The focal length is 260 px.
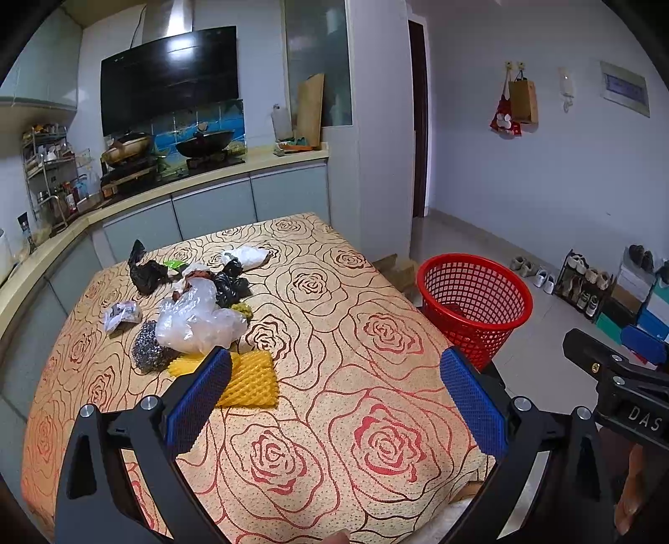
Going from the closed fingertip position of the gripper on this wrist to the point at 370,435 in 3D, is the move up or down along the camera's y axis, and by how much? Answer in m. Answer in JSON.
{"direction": "down", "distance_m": 0.102}

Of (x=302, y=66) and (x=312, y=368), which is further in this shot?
(x=302, y=66)

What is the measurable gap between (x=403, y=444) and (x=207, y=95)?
1667 mm

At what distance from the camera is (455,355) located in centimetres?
9.6

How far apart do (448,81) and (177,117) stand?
213.3 cm

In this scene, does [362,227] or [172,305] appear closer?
[172,305]

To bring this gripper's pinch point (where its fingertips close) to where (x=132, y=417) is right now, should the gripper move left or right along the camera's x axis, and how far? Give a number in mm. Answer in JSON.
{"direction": "left", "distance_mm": 62}

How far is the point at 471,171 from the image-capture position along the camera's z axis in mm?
1846

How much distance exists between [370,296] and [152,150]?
5.153ft

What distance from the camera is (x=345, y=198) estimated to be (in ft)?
3.736

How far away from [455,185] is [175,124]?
2262mm

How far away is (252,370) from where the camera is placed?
232mm

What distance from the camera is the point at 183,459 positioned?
0.164 metres

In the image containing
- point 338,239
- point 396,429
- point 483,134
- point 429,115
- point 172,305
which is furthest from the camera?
point 429,115

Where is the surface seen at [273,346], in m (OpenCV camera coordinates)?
(-0.071, 0.080, 0.290)

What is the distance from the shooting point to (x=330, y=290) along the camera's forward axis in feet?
1.235

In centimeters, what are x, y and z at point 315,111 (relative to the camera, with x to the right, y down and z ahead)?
(-9.1, -79.6, 104.9)

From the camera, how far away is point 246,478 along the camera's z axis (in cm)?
15.9

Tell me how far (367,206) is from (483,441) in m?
1.086

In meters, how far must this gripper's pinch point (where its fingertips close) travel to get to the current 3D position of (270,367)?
0.136

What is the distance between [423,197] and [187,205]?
7.057 feet

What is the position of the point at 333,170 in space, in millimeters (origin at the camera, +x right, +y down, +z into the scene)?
(-5, -509, 1146)

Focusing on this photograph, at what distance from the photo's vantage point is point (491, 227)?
187.9cm

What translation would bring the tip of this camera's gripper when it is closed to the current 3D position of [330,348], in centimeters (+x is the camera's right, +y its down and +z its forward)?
(-0.4, 4.4, 15.4)

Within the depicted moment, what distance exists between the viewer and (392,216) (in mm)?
1173

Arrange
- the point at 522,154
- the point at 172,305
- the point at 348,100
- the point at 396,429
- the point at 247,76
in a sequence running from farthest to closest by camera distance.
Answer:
the point at 522,154, the point at 247,76, the point at 348,100, the point at 172,305, the point at 396,429

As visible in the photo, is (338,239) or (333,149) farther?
(333,149)
